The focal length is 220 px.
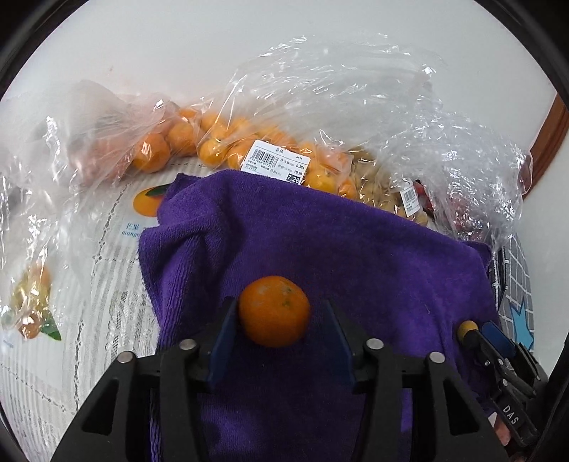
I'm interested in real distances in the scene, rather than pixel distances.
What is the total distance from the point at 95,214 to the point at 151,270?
103 mm

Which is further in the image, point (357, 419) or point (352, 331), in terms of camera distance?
point (357, 419)

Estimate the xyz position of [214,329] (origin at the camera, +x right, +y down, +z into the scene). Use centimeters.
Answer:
(-2.8, 3.5, 8.6)

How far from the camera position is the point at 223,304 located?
0.107 m

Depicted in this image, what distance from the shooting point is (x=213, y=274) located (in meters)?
0.132

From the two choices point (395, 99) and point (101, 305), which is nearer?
point (101, 305)

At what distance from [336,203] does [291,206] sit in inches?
1.47

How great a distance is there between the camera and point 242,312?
0.368ft

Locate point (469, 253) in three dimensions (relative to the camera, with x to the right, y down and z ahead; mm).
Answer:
(239, 9, 200)

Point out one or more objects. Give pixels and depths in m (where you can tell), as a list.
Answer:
- purple towel (320, 248): 0.176 m
- yellow fruit (467, 328)
- orange mandarin (274, 311): 0.108 m

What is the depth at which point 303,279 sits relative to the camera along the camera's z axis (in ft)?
0.519

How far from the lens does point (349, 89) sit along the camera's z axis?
19.3 centimetres

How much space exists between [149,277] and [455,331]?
0.275 metres

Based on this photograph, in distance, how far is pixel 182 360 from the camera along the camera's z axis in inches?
2.52

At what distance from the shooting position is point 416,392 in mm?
58

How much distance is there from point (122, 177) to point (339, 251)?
0.217m

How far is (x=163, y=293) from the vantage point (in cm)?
10.1
